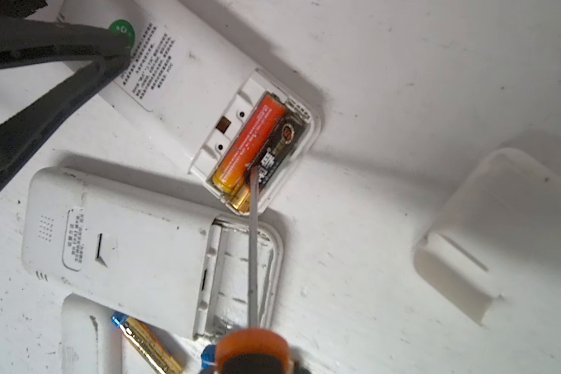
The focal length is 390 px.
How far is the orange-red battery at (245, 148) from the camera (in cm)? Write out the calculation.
Real span ~ 4.2 cm
Opposite edges: (220, 189), (276, 100)
Span in the image = sqrt((276 - 220)**2 + (189 - 100)**2) = 105 px
Distance from the camera = focal length * real span / span in the image = 390 * 4.2 / 105 = 15.6 cm
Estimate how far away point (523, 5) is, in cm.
13.9
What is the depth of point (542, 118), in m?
0.14
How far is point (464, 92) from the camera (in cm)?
14.6
